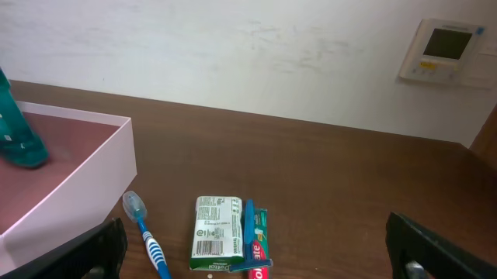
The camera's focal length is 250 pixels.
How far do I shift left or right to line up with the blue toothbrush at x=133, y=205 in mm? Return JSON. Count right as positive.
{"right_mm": -131}

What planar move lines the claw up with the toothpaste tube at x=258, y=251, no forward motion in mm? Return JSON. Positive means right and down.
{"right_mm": 11, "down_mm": 138}

